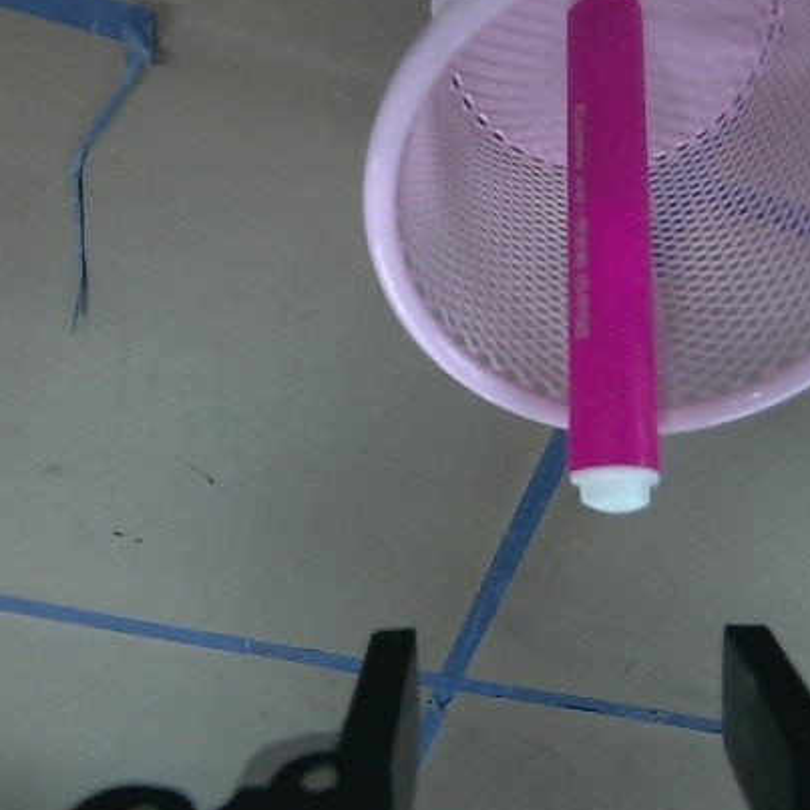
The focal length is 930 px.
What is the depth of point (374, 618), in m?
0.360
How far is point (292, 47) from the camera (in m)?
0.222
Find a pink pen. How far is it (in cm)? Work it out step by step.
Pixel: (614, 451)
Edges: (570, 250), (650, 250)
Size in the image = 650 - 570 = 80 px
Physical size: about 1.4 cm
Distance = focal length * physical size / size in the image = 930 * 1.4 / 80 = 16.3 cm
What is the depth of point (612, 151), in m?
0.169
